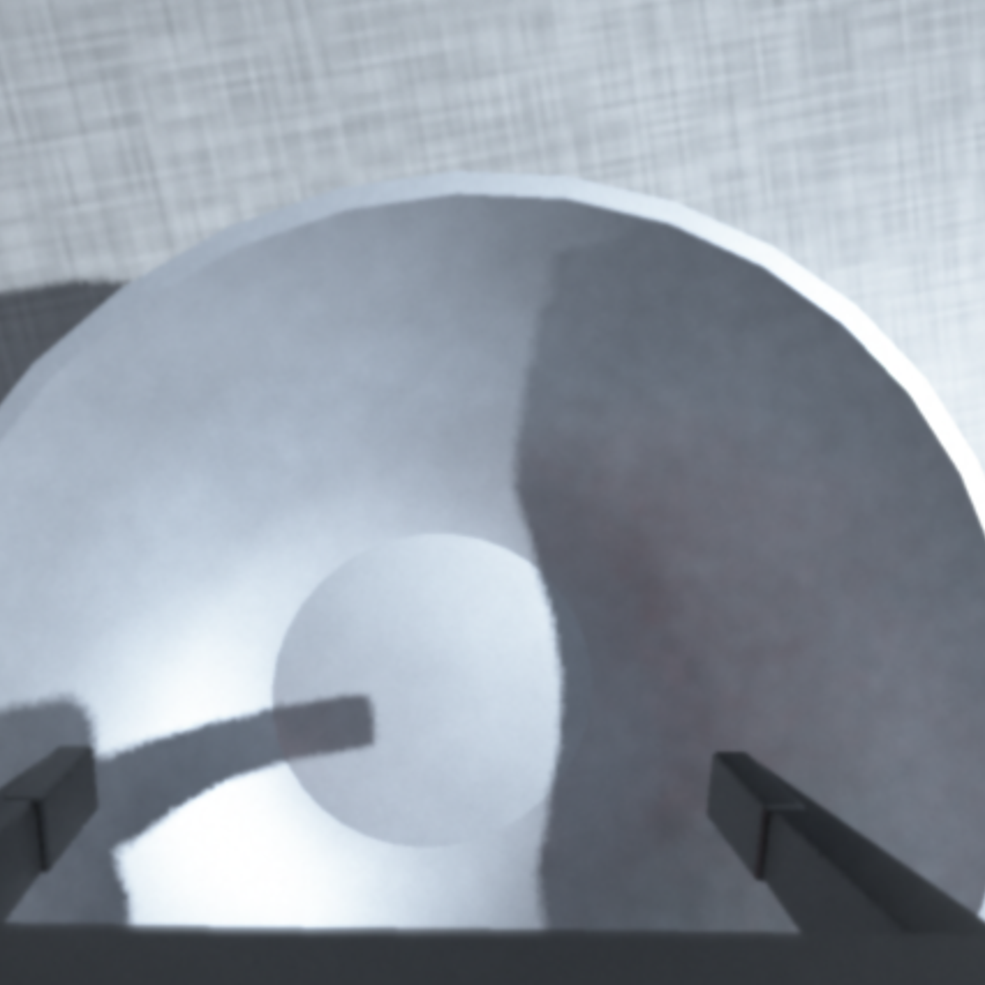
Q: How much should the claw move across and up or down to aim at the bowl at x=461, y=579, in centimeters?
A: right: 1.4cm, up: 2.5cm
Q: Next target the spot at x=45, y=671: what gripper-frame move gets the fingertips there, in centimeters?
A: left: 6.7cm, up: 1.6cm, forward: 1.3cm
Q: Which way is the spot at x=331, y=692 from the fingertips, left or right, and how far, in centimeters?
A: left: 1.7cm
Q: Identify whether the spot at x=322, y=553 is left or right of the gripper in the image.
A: left
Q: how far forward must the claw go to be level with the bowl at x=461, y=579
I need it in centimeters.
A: 5.5cm
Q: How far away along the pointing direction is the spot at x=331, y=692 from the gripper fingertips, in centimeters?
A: 4.9cm
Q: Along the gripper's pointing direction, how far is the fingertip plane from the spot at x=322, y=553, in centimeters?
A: 5.0cm
